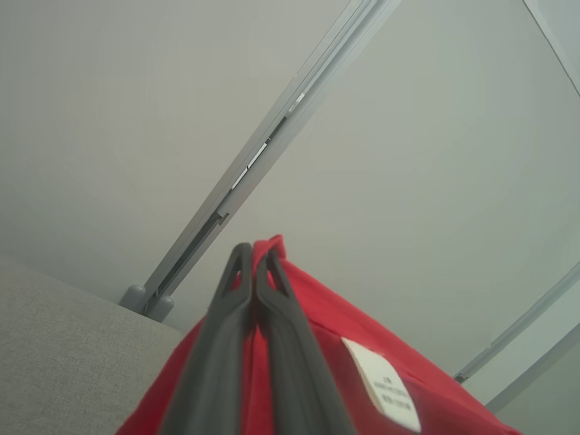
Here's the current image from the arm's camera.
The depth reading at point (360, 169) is 69.4 cm.
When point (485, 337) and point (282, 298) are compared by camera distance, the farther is point (485, 337).
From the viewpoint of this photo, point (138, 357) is 34.1 cm away.
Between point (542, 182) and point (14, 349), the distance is 115.2 cm.
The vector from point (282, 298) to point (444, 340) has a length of 111.4 cm.
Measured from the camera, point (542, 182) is 87.0 cm away.
